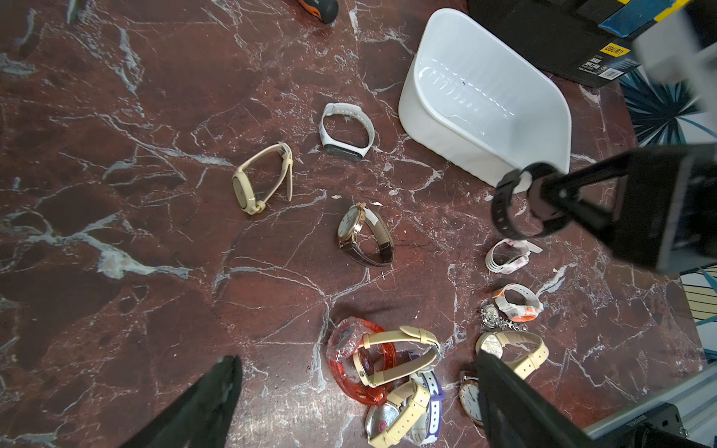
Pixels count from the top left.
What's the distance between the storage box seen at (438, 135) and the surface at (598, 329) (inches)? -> 15.1 in
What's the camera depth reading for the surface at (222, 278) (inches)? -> 9.1 in
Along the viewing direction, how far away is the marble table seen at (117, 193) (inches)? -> 8.6 in
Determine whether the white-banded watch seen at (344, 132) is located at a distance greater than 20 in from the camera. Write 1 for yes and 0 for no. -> 0
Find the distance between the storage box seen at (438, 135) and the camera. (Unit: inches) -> 11.9 in
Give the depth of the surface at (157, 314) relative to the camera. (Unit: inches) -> 8.3 in
